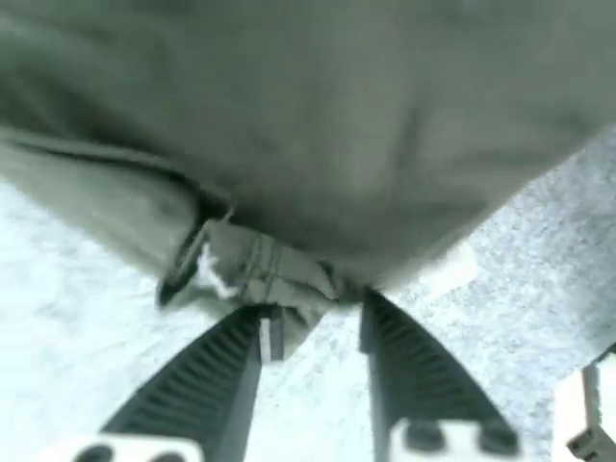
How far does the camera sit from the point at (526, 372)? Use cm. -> 22.0 cm, roughly.
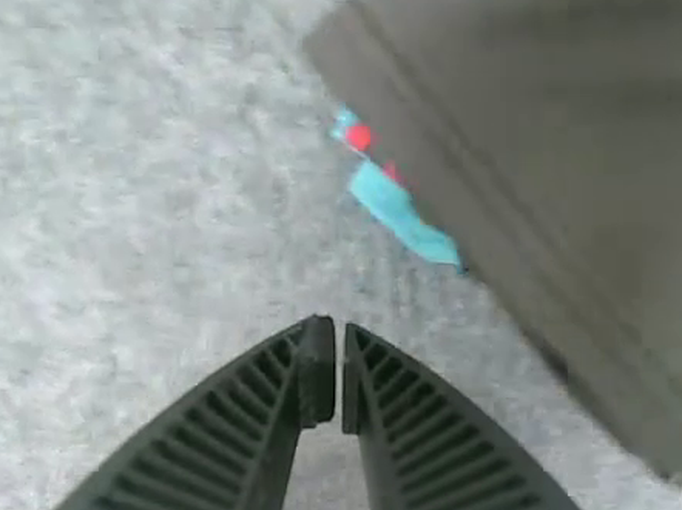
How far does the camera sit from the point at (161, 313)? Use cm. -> 27.2 cm, roughly.
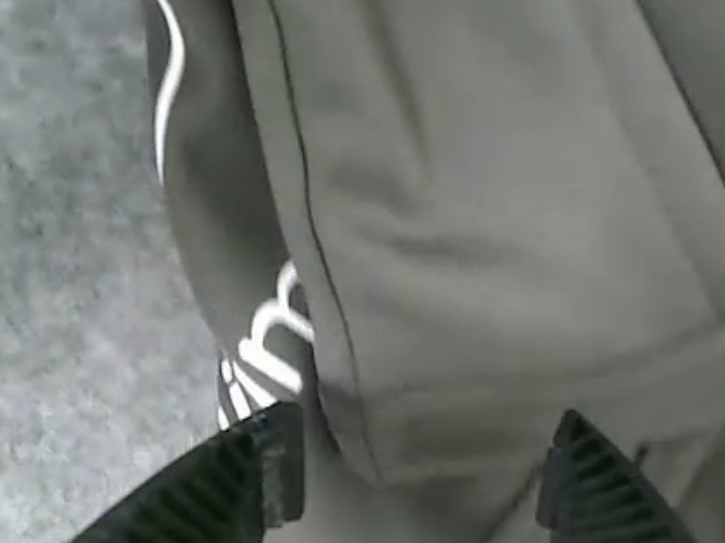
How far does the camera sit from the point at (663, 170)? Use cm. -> 14.2 cm, roughly.
